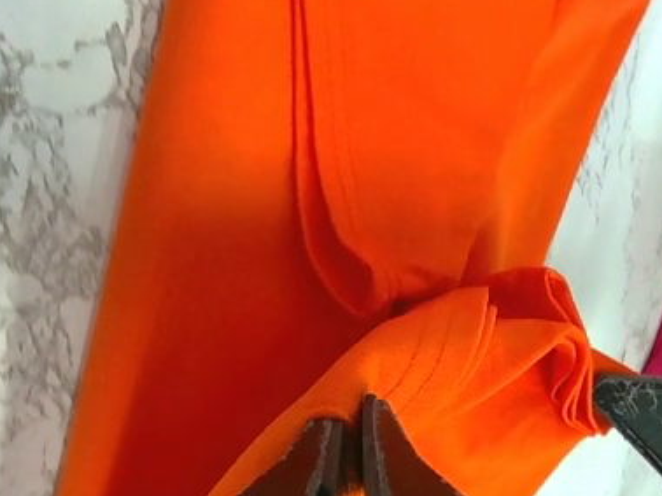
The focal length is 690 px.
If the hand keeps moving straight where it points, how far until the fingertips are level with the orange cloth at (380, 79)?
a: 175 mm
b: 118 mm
b
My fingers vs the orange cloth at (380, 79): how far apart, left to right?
right 9 mm
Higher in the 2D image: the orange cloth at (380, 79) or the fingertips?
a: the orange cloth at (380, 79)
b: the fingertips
a
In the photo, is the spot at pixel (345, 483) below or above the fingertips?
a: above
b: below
b
